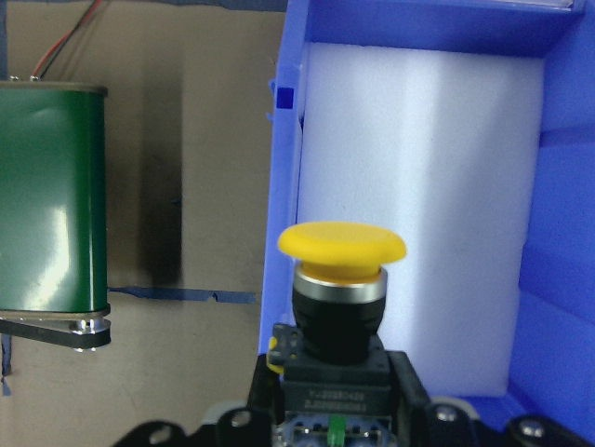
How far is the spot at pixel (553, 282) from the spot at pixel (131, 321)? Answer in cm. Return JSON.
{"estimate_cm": 33.0}
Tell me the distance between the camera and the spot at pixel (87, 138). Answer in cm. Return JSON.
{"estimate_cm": 29.0}
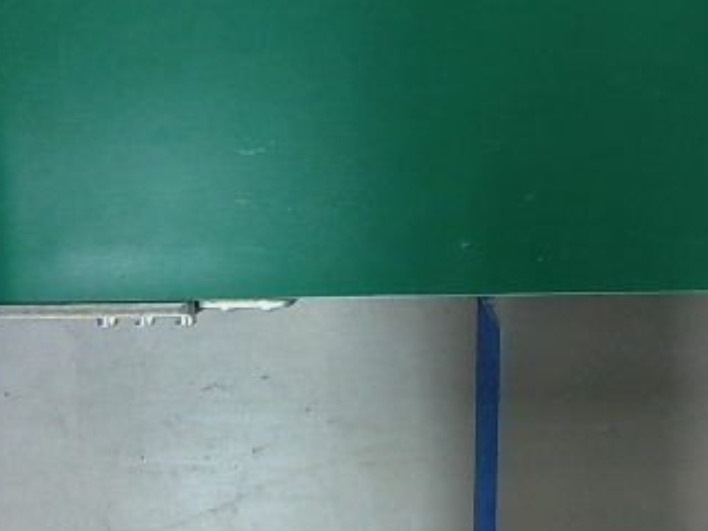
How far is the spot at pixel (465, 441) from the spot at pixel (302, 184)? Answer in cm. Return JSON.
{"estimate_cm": 14.5}
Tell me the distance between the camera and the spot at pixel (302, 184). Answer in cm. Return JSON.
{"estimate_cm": 36.9}
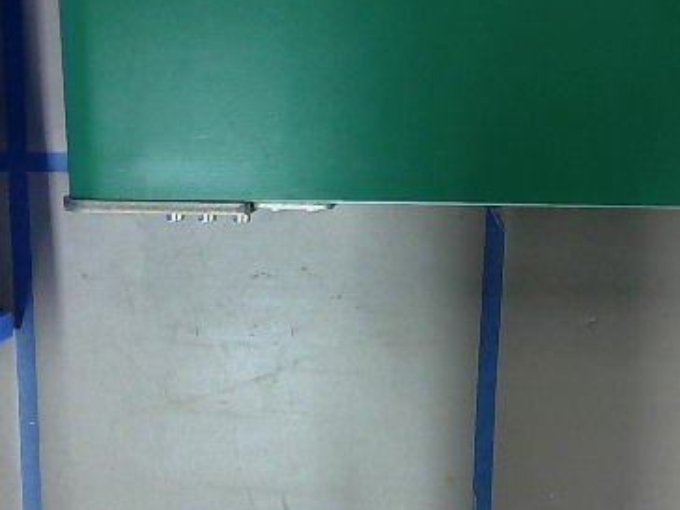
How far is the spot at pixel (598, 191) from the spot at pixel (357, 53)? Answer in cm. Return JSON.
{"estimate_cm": 11.6}
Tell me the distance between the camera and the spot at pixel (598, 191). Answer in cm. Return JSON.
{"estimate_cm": 35.6}
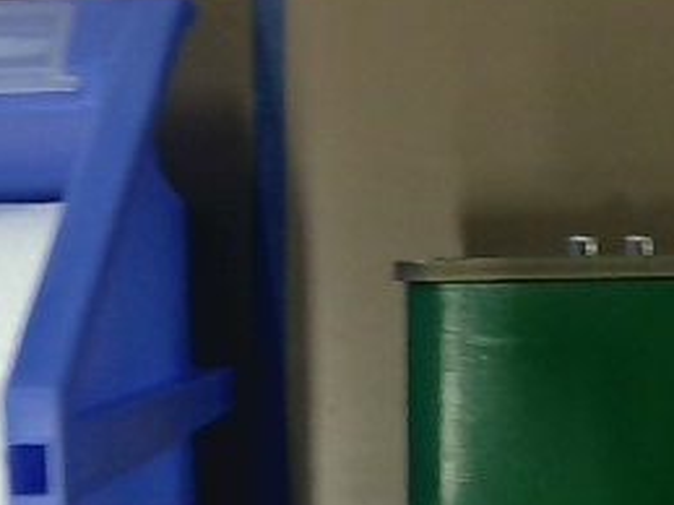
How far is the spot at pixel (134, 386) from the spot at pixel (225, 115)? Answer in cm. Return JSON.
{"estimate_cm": 10.5}
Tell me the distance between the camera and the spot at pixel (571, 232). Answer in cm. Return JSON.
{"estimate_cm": 36.1}
